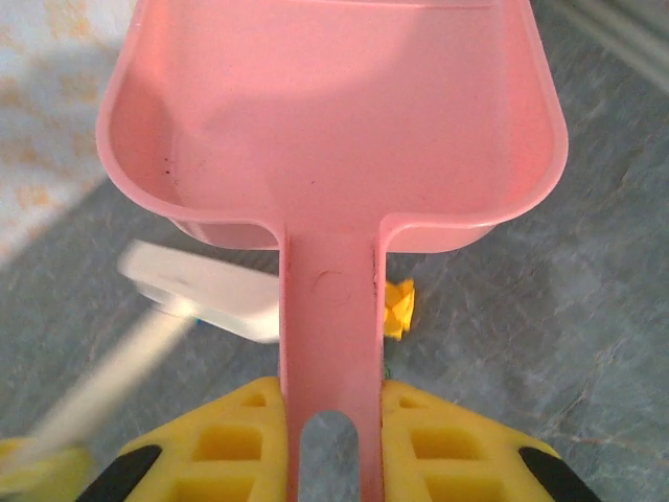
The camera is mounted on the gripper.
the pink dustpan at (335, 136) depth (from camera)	14.4 cm
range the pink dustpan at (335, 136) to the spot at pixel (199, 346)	36.6 cm
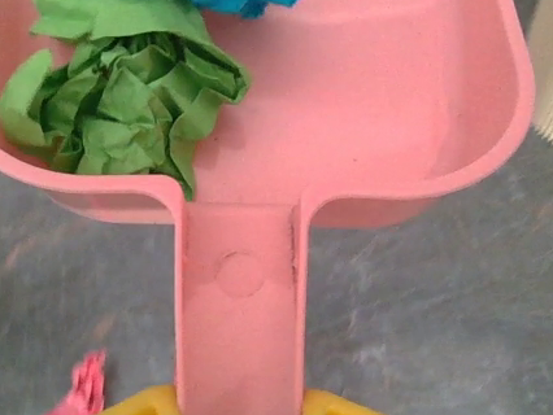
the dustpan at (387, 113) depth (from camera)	14.8 cm
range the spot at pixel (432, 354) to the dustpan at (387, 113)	26.5 cm
